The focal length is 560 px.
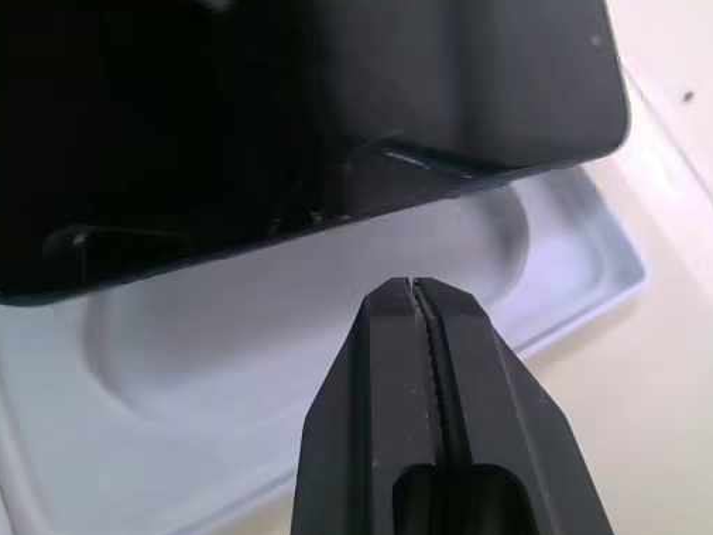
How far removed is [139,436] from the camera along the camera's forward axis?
11.7 cm

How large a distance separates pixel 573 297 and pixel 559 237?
0.069 ft

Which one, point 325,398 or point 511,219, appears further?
point 511,219

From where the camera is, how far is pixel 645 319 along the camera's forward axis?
0.17m

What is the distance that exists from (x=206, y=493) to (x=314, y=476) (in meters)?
0.06

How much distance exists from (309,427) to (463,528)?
22 mm

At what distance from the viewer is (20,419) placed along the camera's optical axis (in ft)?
0.37

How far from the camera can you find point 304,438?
0.07m

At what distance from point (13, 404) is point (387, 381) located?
0.09m

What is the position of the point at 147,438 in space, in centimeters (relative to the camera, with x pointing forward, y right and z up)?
(11.7, -4.4, -3.6)

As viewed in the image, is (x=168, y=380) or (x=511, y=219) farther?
(x=511, y=219)

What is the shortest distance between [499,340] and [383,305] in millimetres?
17

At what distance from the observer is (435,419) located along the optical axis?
0.212 feet

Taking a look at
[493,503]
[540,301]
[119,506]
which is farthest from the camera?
[540,301]

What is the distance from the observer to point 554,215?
186 mm

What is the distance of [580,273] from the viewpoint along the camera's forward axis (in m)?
0.18

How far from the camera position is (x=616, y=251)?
186mm

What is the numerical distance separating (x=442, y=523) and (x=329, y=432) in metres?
0.02

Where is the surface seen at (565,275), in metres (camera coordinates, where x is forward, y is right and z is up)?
(0.178, 0.067, -0.003)

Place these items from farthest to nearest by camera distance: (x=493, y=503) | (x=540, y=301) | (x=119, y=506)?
(x=540, y=301)
(x=119, y=506)
(x=493, y=503)

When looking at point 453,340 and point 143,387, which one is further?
point 143,387

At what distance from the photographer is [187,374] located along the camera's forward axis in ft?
0.40

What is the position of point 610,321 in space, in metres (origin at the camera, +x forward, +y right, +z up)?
(0.170, 0.078, -0.017)
